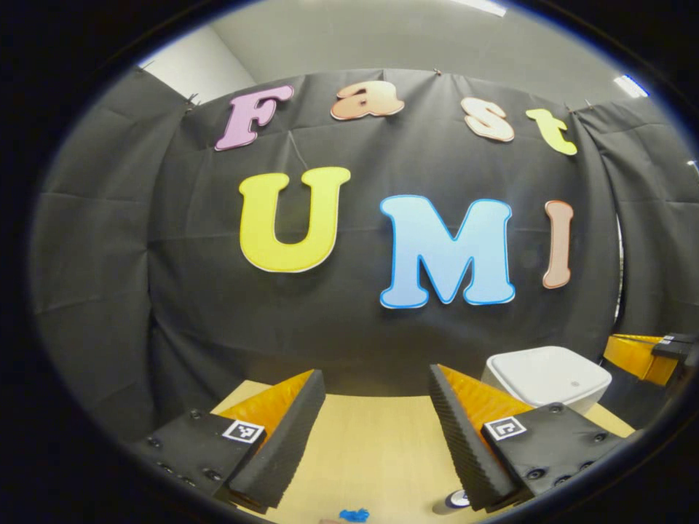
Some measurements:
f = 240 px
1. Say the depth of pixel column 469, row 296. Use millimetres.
about 346 millimetres
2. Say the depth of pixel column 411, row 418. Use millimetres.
about 321 millimetres
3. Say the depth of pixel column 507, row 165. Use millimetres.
about 339 millimetres
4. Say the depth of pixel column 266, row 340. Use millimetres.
about 396 millimetres
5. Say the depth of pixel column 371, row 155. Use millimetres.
about 360 millimetres
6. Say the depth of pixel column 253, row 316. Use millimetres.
about 397 millimetres
